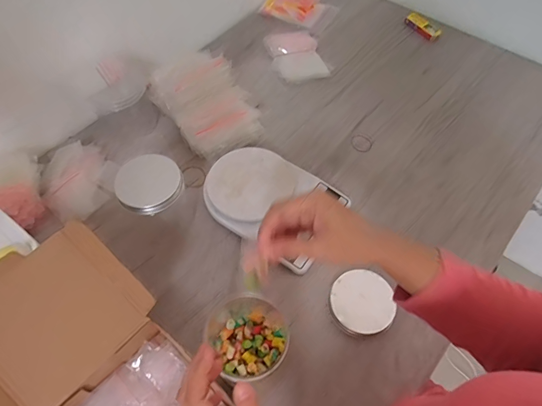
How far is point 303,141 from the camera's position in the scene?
0.70m

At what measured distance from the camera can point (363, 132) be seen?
2.321 feet

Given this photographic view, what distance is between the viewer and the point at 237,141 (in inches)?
26.48

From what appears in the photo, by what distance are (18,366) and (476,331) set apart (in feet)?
1.59

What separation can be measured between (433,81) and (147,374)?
2.301 ft

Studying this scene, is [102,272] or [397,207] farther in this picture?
[397,207]

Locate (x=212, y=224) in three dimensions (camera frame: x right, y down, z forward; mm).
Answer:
(-94, 34, 607)

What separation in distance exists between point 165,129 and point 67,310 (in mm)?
370

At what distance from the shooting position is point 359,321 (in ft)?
1.67

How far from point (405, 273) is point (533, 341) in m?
0.12

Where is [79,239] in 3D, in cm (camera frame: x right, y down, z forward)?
(-24.2, 4.6, 48.3)

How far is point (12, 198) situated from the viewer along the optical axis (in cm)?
58.2

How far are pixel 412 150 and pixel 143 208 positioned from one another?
48.0 centimetres

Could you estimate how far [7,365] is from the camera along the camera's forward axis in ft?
1.42

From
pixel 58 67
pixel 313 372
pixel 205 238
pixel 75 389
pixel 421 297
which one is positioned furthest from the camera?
pixel 58 67

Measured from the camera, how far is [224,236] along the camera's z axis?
1.946 ft

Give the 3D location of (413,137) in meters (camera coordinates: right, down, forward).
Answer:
(0.261, -0.119, 0.699)

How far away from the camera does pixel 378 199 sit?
75.1 cm

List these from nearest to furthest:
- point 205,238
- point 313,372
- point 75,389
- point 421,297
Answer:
point 421,297 < point 75,389 < point 313,372 < point 205,238

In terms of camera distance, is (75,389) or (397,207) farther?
(397,207)

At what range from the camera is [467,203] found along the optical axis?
665 millimetres

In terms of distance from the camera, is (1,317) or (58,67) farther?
(58,67)

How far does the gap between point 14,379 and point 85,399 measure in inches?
3.16
